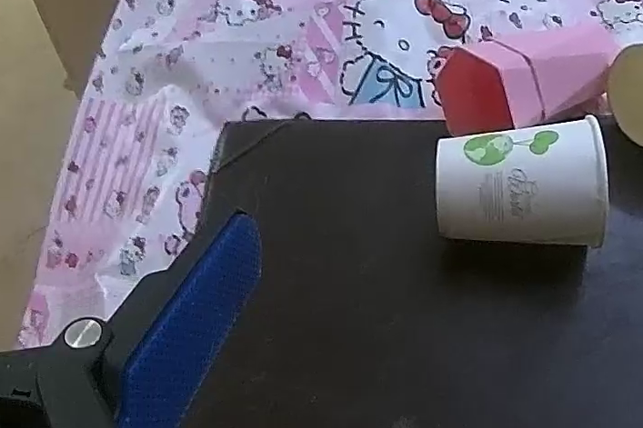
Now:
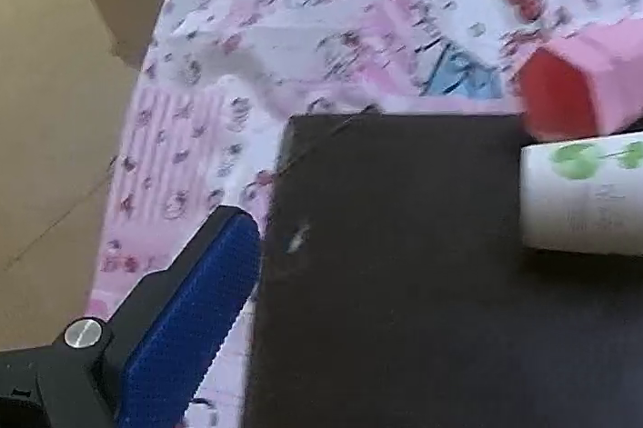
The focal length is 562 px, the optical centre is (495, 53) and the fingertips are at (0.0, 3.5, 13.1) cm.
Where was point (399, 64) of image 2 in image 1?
[330, 75]
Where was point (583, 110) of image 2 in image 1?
[497, 108]
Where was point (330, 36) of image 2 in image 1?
[266, 50]
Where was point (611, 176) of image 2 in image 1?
[519, 163]
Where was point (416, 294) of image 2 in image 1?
[340, 284]
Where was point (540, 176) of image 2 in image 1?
[453, 166]
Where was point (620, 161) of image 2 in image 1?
[527, 148]
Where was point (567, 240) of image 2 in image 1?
[482, 229]
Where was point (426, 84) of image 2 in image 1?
[354, 93]
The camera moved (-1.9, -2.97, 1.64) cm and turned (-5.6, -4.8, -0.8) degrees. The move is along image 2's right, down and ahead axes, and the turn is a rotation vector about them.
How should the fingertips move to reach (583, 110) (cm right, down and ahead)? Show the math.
In image 1: (497, 108)
Lens distortion: small
With the camera's turn undone = (497, 108) rotated by (5.6, 4.8, 0.8) degrees = (544, 53)
Shift in y = 53 - 110 = -57 px
Pixels from centre = 53 - 53 = 0 px
Depth = (focal length · move down - pixels from centre · move ahead) / shift = (562 · (-2.97) - 0 · 1.64) / (-57) = (-1669.14 - 0) / (-57) = -1669.14 / (-57) = 29.3 cm
Right of the camera = (x - centre x) · depth / focal length = (583 - 495) · 29.3 / 562 = 4.6 cm
Down from the camera = (y - centre y) · depth / focal length = (110 - 53) · 29.3 / 562 = 3.0 cm
From the fingertips = (right, down, depth) - fingertips = (4.6, 3.0, 29.3) - (0.0, 3.5, 13.1) = (4.6, -0.5, 16.2) cm
Between the fingers? no
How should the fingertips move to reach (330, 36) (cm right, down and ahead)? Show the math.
In image 1: (266, 50)
Lens distortion: noticeable, but triangulation still works here
With the camera's turn undone = (266, 50) rotated by (5.6, 4.8, 0.8) degrees = (319, -7)
Shift in y = -7 - 36 = -43 px
Pixels from centre = -7 - 53 = -60 px
Depth = (focal length · move down - pixels from centre · move ahead) / shift = (562 · (-2.97) - (-60) · 1.64) / (-43) = (-1669.14 - (-98.4)) / (-43) = -1570.74 / (-43) = 36.5 cm
Right of the camera ≈ -11.0 cm
Down from the camera ≈ -1.1 cm
From the fingertips = (right, down, depth) - fingertips = (-11.0, -1.1, 36.5) - (0.0, 3.5, 13.1) = (-11.0, -4.6, 23.4) cm
Between the fingers? no
